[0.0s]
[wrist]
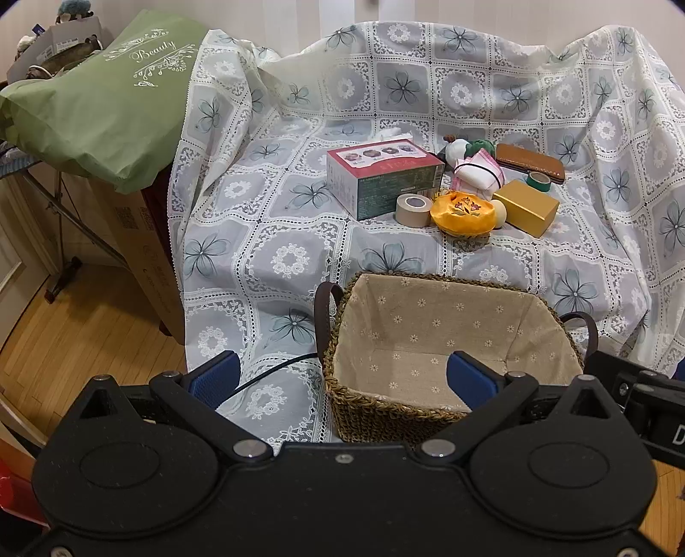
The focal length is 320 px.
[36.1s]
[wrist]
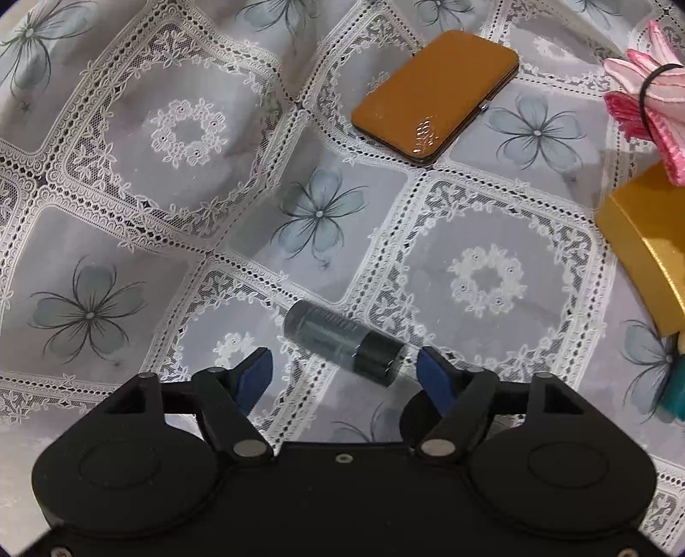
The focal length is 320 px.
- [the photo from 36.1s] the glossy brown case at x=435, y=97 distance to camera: 8.1 in
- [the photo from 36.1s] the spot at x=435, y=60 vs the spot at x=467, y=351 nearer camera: the spot at x=467, y=351
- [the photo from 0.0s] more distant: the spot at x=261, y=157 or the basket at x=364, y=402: the spot at x=261, y=157
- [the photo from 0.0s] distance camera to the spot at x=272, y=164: 19.8 in
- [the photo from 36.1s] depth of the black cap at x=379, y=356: 6.2 in
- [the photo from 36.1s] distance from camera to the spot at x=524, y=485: 1.6 in
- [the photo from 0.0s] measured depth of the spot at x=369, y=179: 14.6 in
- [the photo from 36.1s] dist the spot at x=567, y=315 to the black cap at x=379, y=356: 4.2 in
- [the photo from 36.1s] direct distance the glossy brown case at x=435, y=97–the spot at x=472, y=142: 1.8 in
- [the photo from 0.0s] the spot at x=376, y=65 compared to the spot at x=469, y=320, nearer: the spot at x=469, y=320
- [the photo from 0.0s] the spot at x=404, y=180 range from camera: 15.5 in
